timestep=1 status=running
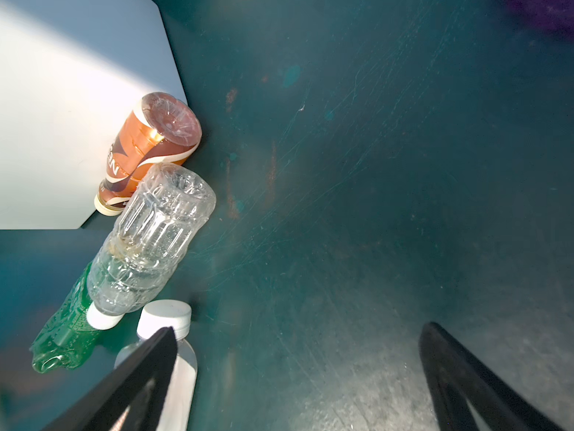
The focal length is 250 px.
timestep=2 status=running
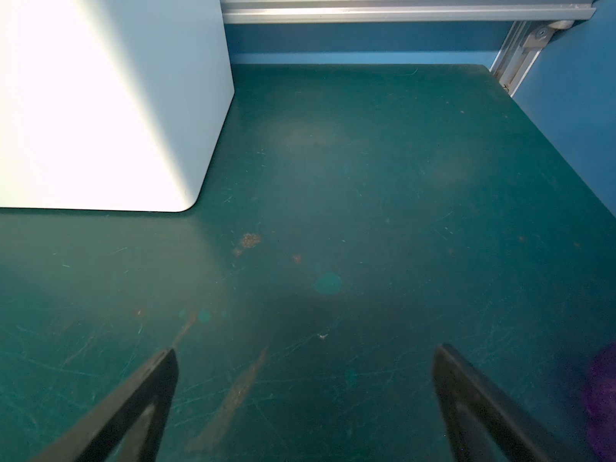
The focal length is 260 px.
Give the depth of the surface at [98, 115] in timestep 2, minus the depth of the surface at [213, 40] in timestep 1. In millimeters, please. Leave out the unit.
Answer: -120
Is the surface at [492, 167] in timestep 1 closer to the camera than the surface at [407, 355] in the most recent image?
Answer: yes
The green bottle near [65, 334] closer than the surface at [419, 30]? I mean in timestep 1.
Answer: no
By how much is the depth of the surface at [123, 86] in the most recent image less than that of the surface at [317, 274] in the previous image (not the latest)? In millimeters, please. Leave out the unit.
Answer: 50
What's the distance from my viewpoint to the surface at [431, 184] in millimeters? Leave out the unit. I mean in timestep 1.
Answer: 148
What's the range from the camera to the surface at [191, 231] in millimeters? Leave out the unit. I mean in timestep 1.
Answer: 200
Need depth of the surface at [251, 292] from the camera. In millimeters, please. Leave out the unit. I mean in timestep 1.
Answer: 207
